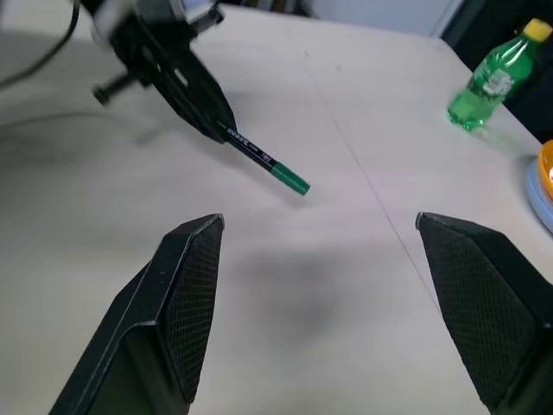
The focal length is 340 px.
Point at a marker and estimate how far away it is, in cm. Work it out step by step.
Position in the image: (235, 138)
Endpoints: (225, 133), (307, 190)
Span in the image = √((307 − 225)² + (190 − 133)²) = 100 px
Actual span ≈ 8.8 cm
Distance from the camera = focal length × actual span / span in the image = 340 × 8.8 / 100 = 29.9 cm
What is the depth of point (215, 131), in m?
0.288
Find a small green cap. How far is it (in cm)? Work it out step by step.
Position in the image: (281, 172)
Endpoints: (274, 167), (307, 190)
Span in the image = √((307 − 274)² + (190 − 167)²) = 40 px
Actual span ≈ 3.8 cm
Distance from the camera = focal length × actual span / span in the image = 340 × 3.8 / 40 = 32.3 cm
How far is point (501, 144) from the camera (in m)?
0.555
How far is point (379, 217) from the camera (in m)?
0.372
